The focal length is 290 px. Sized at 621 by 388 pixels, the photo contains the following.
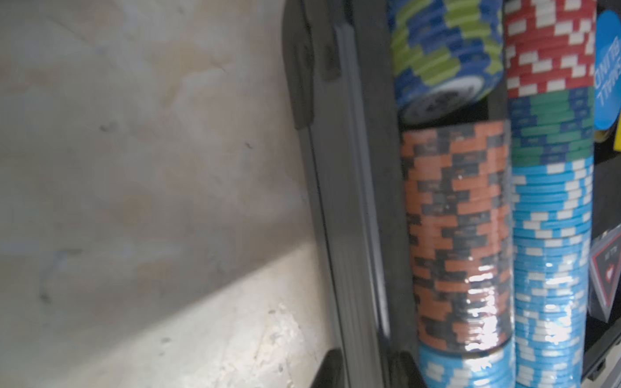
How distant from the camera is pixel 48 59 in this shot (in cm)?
9.0

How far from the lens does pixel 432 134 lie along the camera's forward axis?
7.0cm

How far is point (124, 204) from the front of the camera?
102 millimetres

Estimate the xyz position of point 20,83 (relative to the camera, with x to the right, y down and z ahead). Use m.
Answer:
(-0.075, -0.028, 0.088)

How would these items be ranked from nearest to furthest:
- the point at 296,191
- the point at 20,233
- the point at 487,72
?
the point at 487,72
the point at 20,233
the point at 296,191

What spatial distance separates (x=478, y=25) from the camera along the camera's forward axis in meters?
0.065

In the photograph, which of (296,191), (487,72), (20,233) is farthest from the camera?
(296,191)

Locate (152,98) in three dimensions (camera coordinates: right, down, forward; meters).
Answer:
(-0.049, -0.028, 0.100)

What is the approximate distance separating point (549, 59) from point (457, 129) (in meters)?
0.048

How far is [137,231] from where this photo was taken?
0.342ft

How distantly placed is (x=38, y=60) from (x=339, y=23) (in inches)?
3.23

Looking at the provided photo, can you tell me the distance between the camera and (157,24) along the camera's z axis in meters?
0.097

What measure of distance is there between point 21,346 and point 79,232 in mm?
33

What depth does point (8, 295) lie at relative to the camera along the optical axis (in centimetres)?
9.5

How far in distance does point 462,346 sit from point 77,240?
4.65 inches

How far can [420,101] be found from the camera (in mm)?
70

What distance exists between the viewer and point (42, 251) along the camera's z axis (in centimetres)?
9.6

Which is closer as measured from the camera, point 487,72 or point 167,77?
point 487,72

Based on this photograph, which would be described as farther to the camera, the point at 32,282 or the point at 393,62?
the point at 32,282

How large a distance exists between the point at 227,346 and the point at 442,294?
0.085 meters

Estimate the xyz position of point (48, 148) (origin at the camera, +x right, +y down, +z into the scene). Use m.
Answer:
(-0.071, -0.012, 0.093)

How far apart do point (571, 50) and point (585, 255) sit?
0.069 metres
